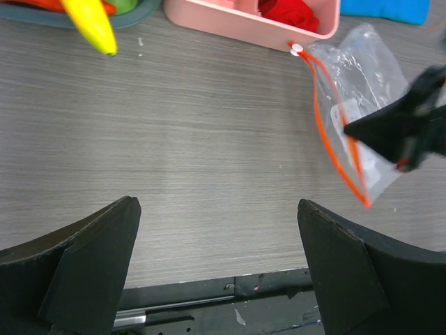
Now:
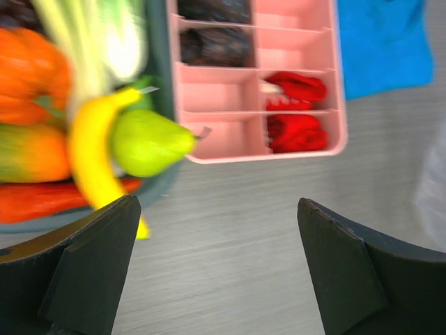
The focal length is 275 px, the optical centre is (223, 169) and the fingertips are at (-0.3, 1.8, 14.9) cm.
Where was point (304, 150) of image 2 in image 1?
[295, 26]
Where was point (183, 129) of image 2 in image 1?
out of view
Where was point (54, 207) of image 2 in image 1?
out of view
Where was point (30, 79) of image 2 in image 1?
out of view
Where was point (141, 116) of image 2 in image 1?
out of view
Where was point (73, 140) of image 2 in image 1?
out of view
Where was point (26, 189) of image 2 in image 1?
out of view
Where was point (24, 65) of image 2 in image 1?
out of view
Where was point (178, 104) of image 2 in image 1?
out of view
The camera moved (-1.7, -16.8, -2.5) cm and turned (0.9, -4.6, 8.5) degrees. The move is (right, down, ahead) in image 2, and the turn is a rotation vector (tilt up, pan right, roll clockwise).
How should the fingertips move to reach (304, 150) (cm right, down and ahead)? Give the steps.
In image 1: (295, 26)
Lens distortion: small
Without the rotation = (295, 26) rotated by (-0.9, 4.6, -8.5) degrees = (296, 18)
Parallax in y = 18 - 150 = -132 px
Pixels from centre = 18 - 169 = -151 px
Depth = (focal length * move down - pixels from centre * move ahead) / parallax = (275 * (-16.8) - (-151) * (-2.5)) / (-132) = (-4620 - 377.5) / (-132) = -4997.5 / (-132) = 37.9 cm
Right of the camera = (x - centre x) * depth / focal length = (304 - 223) * 37.9 / 275 = 11.2 cm
Down from the camera = (y - centre y) * depth / focal length = (150 - 169) * 37.9 / 275 = -2.6 cm
From the fingertips = (right, down, depth) - fingertips = (11.2, -2.6, 37.9) - (-0.3, 1.8, 14.9) = (11.5, -4.4, 23.0) cm
Would closing now pinch that exact spot? no
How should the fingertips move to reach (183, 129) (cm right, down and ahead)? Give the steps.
In image 1: out of view, so can't triangulate
Depth by eye: about 29.3 cm
Right of the camera = (x - centre x) * depth / focal length = (183 - 223) * 29.3 / 275 = -4.3 cm
Down from the camera = (y - centre y) * depth / focal length = (129 - 169) * 29.3 / 275 = -4.3 cm
From the fingertips = (right, down, depth) - fingertips = (-4.3, -4.3, 29.3) - (-0.3, 1.8, 14.9) = (-4.0, -6.1, 14.4) cm
Would closing now pinch that exact spot? no
